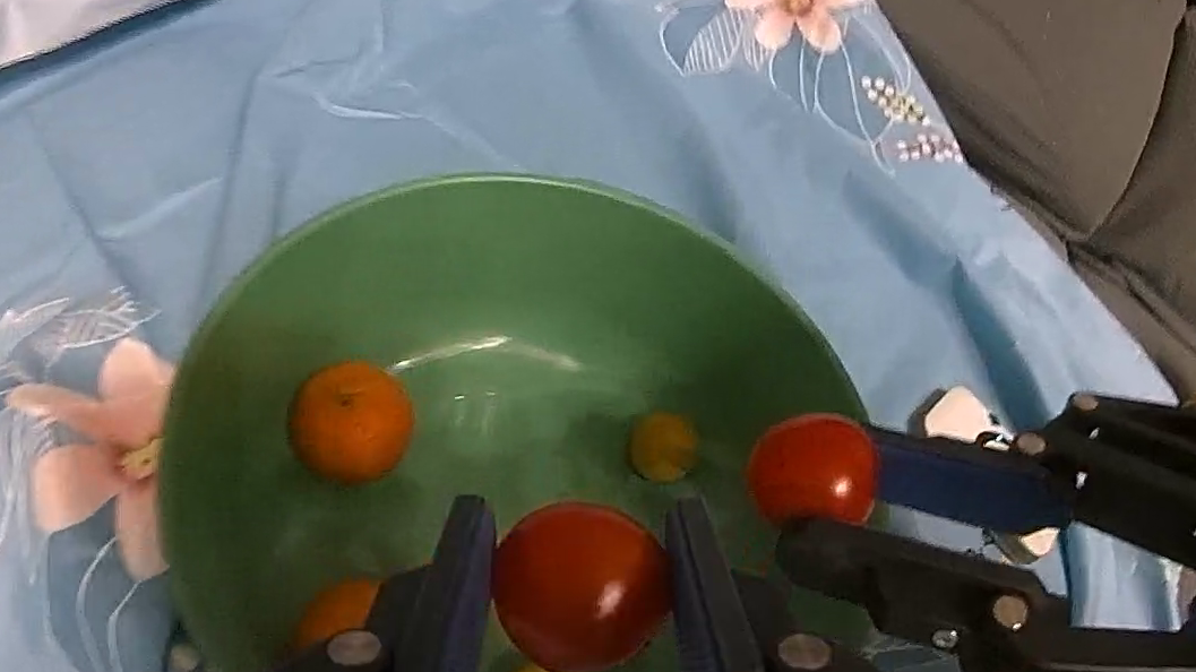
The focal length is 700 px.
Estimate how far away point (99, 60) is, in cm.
33.9
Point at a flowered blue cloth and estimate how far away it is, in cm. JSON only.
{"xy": [683, 46], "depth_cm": 51.0}
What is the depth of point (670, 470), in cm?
25.5
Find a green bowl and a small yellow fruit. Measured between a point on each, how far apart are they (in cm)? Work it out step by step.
Green bowl: pixel (539, 312), depth ≈ 27.1 cm
Small yellow fruit: pixel (664, 440), depth ≈ 25.5 cm
Difference across the image ≈ 6.8 cm
Depth difference = 27.1 - 25.5 = 1.6 cm
Straight-line distance = √(difference across the image² + depth difference²) = √(6.8² + 1.6²) = 7.0 cm
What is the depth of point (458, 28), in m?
0.45
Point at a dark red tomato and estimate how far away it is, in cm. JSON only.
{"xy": [583, 597], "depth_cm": 10.5}
